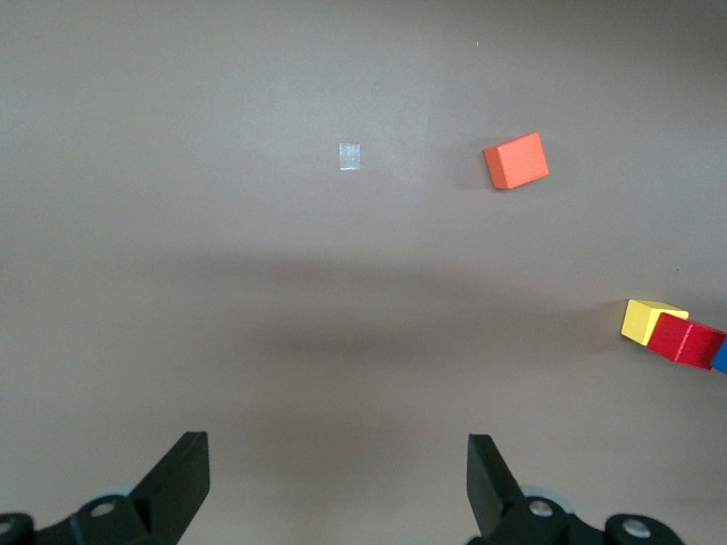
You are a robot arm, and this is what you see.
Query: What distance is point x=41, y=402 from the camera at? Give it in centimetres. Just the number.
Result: 55.4
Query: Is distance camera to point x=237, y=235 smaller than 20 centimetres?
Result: Nope.
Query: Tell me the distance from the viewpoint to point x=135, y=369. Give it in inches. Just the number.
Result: 21.8
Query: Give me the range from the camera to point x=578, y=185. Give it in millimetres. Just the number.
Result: 546
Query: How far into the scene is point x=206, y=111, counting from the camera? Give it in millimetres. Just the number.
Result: 498
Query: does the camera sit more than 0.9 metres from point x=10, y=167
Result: Nope.
